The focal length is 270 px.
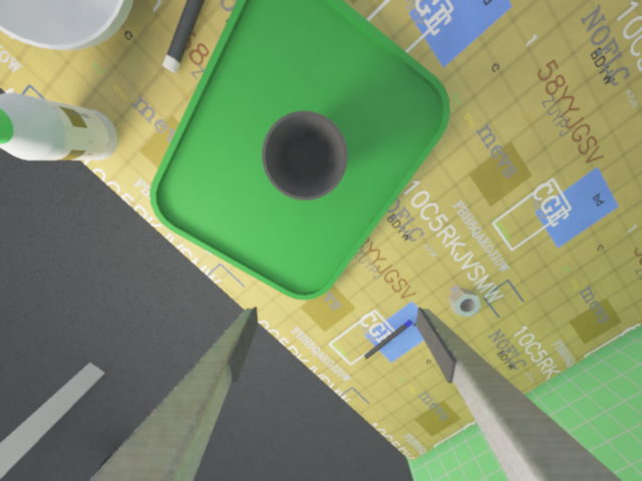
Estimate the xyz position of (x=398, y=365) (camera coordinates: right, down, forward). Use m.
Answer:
(0.117, 0.188, 0.402)

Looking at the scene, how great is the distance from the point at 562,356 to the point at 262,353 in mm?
1166

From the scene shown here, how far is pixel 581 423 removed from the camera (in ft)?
1.193

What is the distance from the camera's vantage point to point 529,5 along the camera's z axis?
0.897 feet

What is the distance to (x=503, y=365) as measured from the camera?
0.406 meters

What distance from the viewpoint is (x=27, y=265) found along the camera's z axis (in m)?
1.144

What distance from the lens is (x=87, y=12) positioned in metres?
0.265

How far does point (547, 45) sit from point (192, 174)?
16.27 inches

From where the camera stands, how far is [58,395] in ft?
3.682

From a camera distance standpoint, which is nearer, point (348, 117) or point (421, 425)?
point (348, 117)

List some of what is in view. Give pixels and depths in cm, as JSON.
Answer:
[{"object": "nut", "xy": [466, 307], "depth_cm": 36.7}, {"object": "pen", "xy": [387, 340], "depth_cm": 38.1}, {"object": "tray", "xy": [273, 82], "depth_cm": 28.7}, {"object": "marker", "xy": [183, 34], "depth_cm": 26.5}, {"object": "bottle", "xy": [53, 129], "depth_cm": 22.9}, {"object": "cup", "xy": [304, 155], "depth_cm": 30.5}]

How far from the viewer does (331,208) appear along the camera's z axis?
1.076 ft

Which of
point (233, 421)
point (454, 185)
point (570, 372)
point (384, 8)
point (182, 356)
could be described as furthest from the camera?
point (233, 421)

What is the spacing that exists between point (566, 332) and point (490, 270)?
6.48 inches

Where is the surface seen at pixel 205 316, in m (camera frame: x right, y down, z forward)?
(-0.534, 0.349, 1.232)

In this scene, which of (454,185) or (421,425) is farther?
(421,425)

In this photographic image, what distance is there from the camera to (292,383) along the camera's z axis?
1.354 meters

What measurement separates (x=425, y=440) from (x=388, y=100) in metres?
0.523
